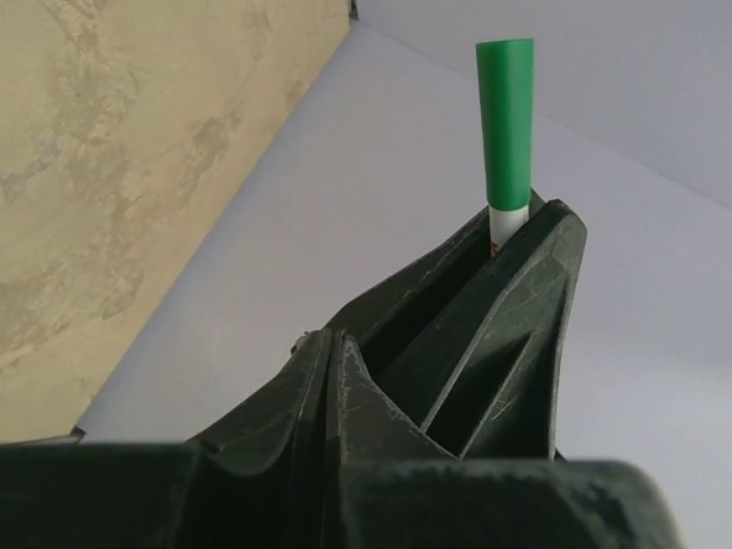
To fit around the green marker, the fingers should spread 1.2 centimetres.
